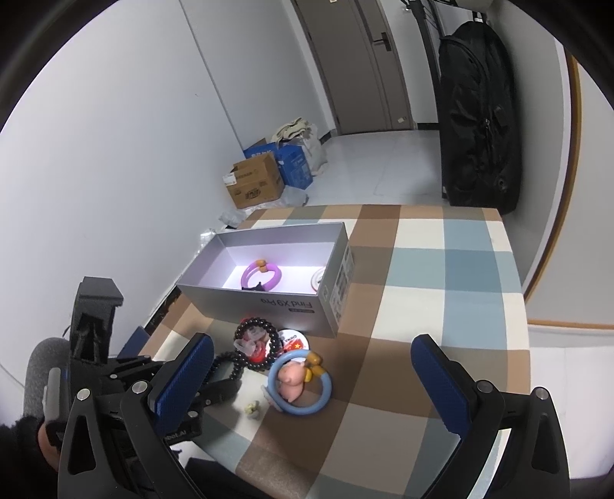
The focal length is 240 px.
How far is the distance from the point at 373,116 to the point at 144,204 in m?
2.201

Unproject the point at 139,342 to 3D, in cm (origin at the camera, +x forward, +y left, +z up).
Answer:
(72.3, 69.5, -30.4)

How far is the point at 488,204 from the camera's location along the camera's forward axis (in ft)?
1.193

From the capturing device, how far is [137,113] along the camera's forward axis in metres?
0.664

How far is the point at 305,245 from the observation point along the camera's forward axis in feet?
0.884

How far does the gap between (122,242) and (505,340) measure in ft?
3.779

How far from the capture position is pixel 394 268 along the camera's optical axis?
0.819 feet

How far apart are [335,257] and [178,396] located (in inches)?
6.61

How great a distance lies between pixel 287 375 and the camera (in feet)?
0.565

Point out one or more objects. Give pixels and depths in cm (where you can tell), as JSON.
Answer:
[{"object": "pig ring", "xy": [299, 379]}, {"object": "black bag", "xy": [480, 115], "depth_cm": 26.8}]

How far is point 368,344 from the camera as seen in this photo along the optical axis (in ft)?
0.640

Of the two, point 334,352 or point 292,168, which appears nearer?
point 334,352

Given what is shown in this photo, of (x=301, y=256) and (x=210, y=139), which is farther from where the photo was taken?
(x=210, y=139)

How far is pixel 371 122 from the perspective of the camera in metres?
2.069

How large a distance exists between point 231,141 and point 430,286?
1.376m

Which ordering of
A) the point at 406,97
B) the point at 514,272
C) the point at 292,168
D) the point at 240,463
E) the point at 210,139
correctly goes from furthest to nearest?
the point at 406,97
the point at 292,168
the point at 210,139
the point at 514,272
the point at 240,463

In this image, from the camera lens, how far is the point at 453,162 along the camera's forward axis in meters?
0.396

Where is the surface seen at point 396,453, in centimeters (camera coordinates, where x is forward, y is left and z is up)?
(12.0, -5.8, -13.1)
